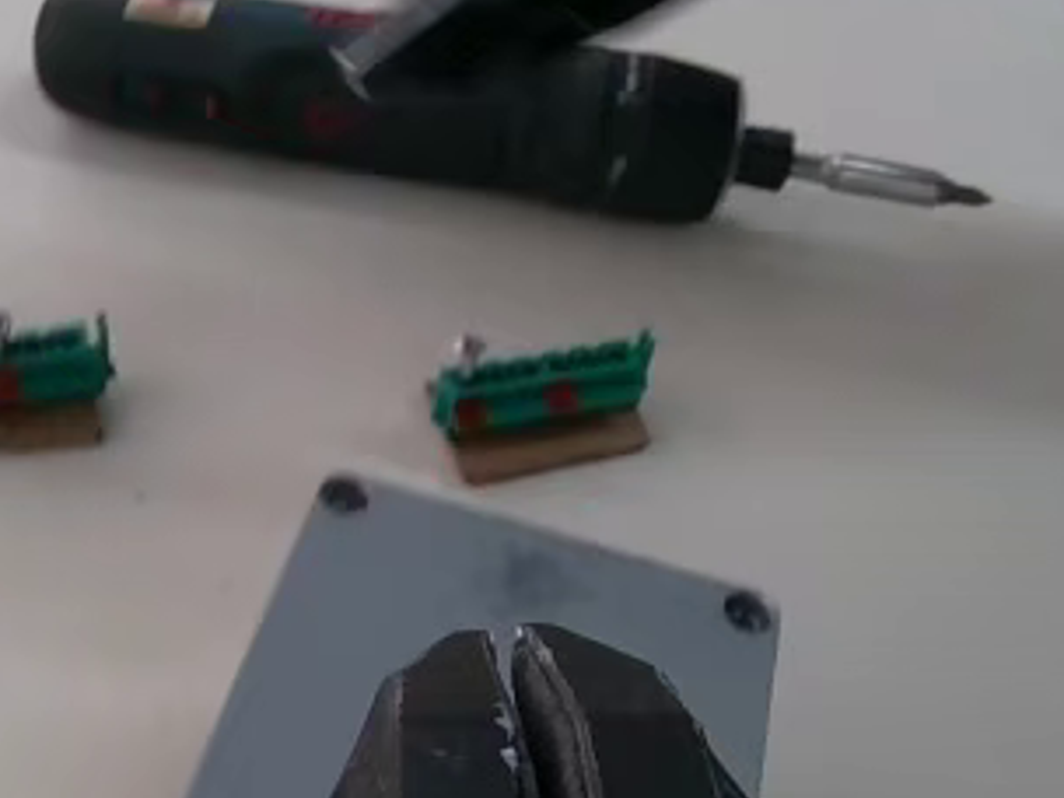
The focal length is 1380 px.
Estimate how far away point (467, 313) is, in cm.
31.5
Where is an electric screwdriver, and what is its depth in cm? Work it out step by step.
Location: (610, 131)
Edges: (38, 43), (968, 187)
Span in the image = √((968 - 38)² + (187 - 43)²) = 941 px
Actual span ≈ 22.8 cm
Distance from the camera = focal length · actual span / span in the image = 1380 · 22.8 / 941 = 33.4 cm
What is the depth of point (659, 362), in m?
0.313
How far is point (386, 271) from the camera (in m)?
0.320
